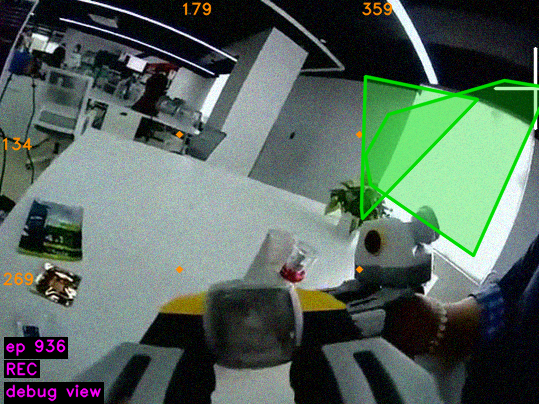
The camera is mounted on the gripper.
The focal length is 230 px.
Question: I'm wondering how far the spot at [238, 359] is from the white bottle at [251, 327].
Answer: 15 mm

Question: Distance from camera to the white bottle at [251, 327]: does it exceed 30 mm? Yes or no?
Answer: Yes

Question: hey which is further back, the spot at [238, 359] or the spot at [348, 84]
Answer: The spot at [348, 84]

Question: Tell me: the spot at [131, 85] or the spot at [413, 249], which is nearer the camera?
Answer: The spot at [413, 249]

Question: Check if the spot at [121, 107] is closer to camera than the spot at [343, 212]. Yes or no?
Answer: No

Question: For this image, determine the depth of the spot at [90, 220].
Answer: 342 mm

